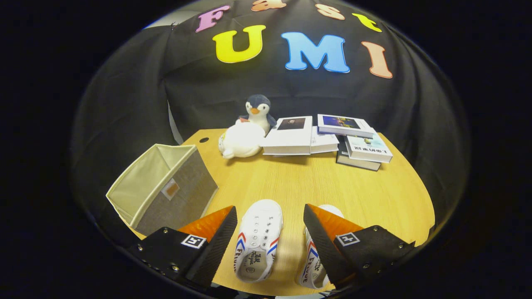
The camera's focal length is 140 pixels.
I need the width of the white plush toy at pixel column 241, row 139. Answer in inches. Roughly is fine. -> 7 inches
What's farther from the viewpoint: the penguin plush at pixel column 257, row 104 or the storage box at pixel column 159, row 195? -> the penguin plush
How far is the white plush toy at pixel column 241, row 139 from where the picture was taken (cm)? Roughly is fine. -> 46 centimetres
